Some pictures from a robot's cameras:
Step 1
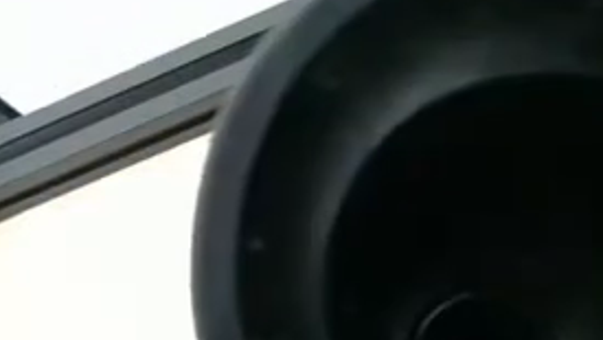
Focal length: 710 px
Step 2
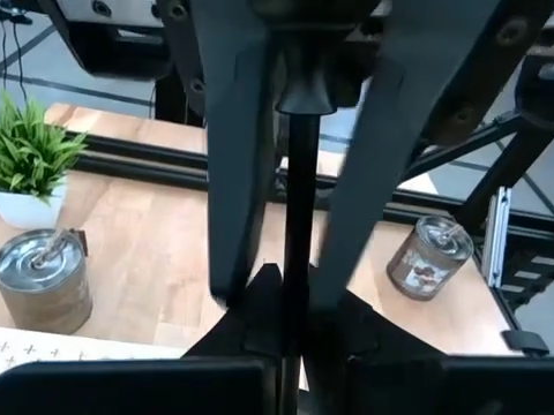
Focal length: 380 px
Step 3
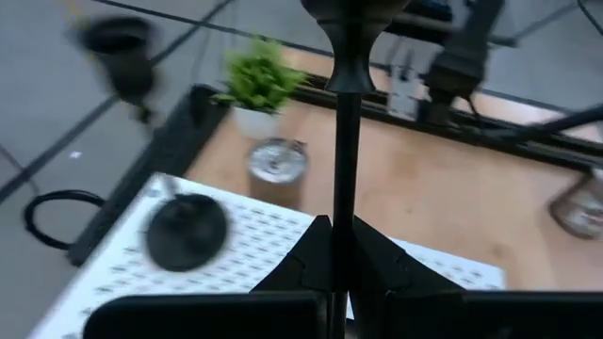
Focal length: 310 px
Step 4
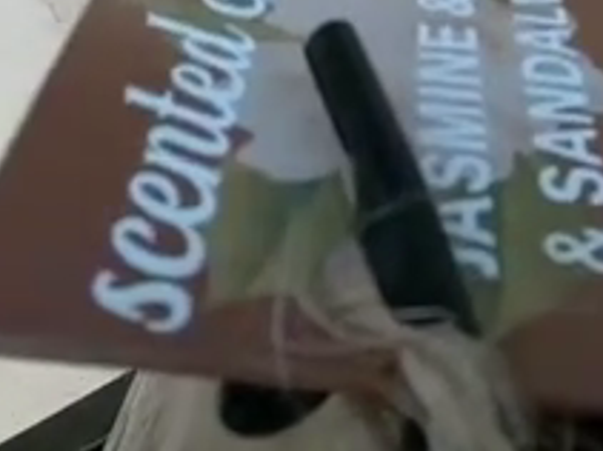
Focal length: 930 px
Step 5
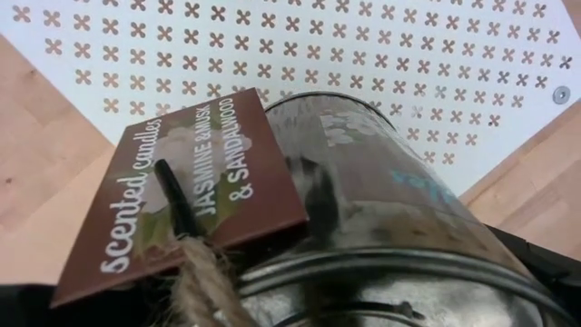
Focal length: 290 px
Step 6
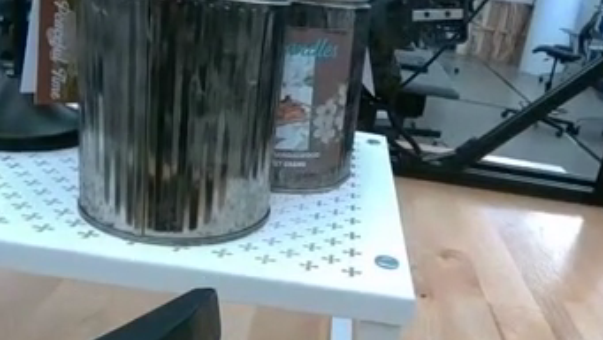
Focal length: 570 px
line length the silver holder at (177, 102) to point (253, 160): 36 mm.
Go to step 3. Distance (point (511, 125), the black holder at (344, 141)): 623 mm.
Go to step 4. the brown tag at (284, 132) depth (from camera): 79 mm.
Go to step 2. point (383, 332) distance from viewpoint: 66 mm.
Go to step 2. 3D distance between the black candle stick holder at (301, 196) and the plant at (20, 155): 406 mm.
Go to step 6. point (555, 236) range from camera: 629 mm.
